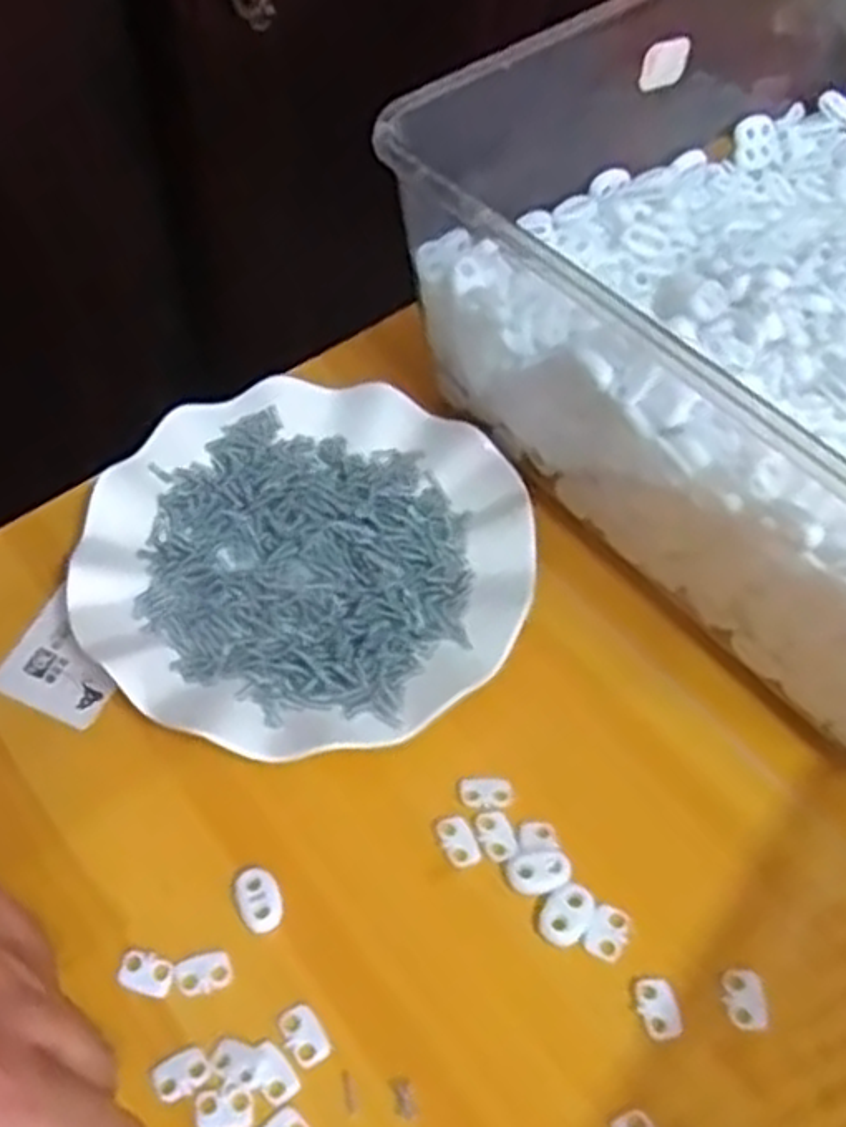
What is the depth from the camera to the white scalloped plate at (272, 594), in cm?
45.2
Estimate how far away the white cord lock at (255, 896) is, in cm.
37.7
